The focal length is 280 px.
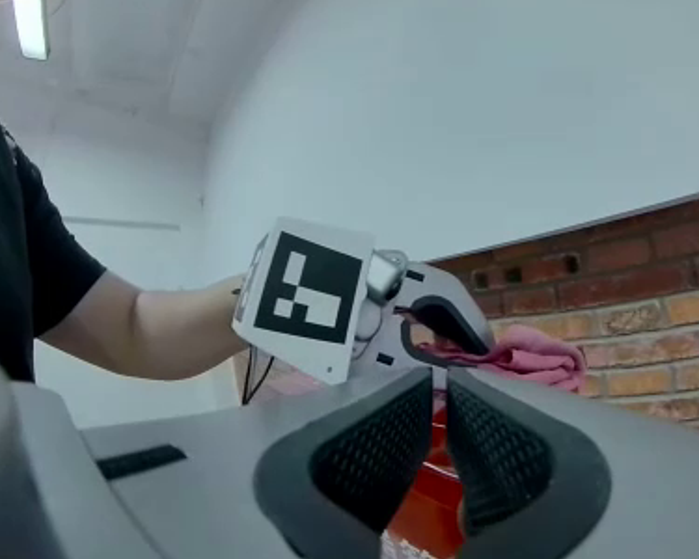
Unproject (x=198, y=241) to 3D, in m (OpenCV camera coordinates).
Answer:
(-1.377, -0.305, 2.569)

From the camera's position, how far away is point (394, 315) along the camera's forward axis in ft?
0.675

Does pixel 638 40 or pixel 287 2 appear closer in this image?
pixel 638 40

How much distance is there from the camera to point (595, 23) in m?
0.196

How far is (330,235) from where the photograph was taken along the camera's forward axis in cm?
16.5

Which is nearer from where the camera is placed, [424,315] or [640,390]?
[424,315]

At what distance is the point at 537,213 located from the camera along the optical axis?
1.067 ft

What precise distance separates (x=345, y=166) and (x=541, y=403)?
0.717 meters

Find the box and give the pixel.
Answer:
(420,504)

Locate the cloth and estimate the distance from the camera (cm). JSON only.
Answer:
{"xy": [537, 356], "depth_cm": 16.6}

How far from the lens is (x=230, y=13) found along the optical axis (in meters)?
1.344

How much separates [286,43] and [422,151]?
116.7 cm

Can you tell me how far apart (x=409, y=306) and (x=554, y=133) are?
333 millimetres

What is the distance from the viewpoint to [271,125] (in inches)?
46.10

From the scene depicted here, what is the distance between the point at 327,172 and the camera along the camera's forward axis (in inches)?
30.65

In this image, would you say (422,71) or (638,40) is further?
(422,71)

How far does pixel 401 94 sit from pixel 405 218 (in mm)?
284

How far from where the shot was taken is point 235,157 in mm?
1656

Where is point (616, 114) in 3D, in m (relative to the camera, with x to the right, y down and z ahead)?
(0.329, -0.207, 0.212)
